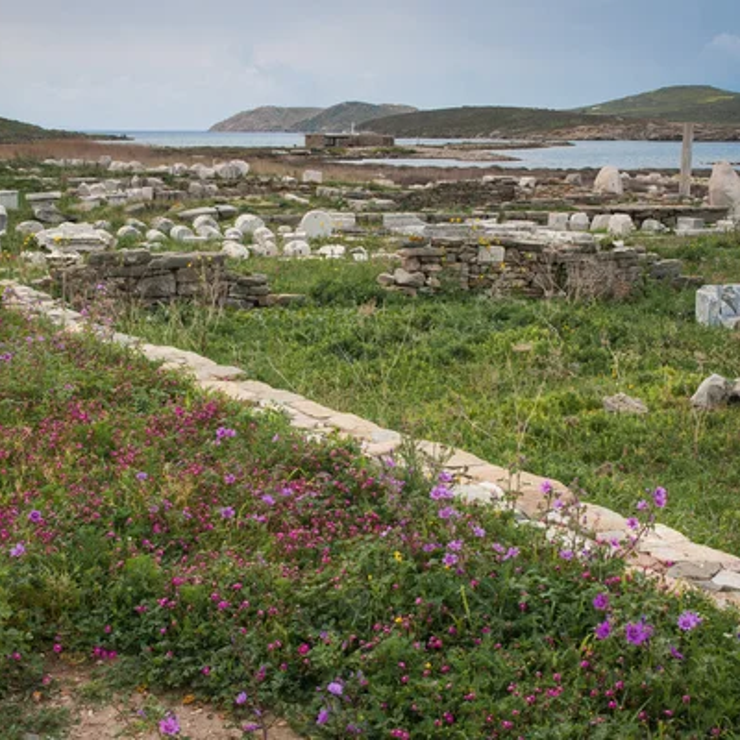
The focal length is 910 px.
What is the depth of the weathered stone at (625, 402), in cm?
758.0
